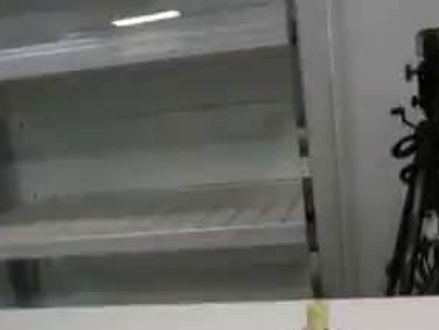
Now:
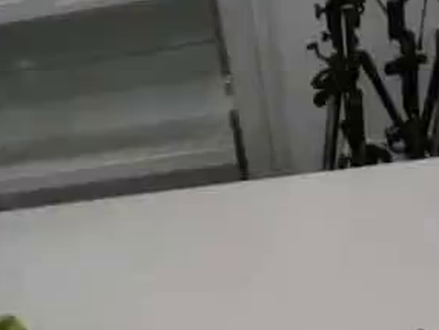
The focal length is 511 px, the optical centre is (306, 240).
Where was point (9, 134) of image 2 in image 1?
[59, 185]
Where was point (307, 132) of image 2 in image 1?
[379, 202]
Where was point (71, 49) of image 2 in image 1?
[132, 101]
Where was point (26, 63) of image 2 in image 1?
[84, 113]
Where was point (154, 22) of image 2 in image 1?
[222, 76]
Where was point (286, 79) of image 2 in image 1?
[359, 142]
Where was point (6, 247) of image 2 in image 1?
out of view
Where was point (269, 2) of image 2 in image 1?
[347, 59]
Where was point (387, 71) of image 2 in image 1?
out of view
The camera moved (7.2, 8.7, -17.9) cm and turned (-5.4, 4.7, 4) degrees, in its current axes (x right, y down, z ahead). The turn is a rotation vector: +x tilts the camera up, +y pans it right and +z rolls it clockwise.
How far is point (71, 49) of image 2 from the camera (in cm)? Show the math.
Match in image 1: (132, 101)
Lens distortion: small
Without the rotation = (132, 101) rotated by (5.4, -4.7, -4) degrees = (66, 57)
Parallax in y = 57 - 49 = 8 px, too small to triangulate
Depth by eye ≈ 142.3 cm
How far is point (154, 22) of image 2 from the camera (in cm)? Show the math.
Match in image 1: (222, 76)
Lens distortion: small
Without the rotation = (222, 76) rotated by (5.4, -4.7, -4) degrees = (161, 26)
Parallax in x = 161 - 154 = 7 px, too small to triangulate
Depth by eye ≈ 138.8 cm
